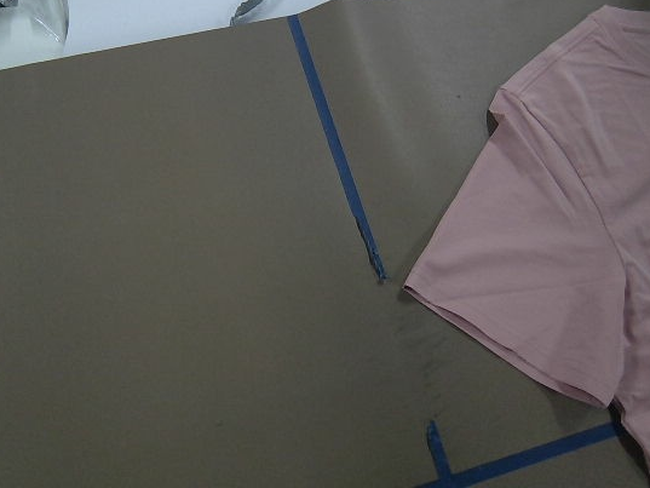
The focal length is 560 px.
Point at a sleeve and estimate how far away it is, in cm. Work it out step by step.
Pixel: (519, 264)
Opposite edges: (452, 202), (623, 286)
Size in the image = √((623 - 452)² + (286 - 202)²) = 191 px
Real size ≈ 14.9 cm
Depth = focal length × real size / size in the image = 560 × 14.9 / 191 = 43.7 cm
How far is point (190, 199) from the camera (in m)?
0.452
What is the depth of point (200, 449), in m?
0.390
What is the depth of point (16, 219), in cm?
43.8
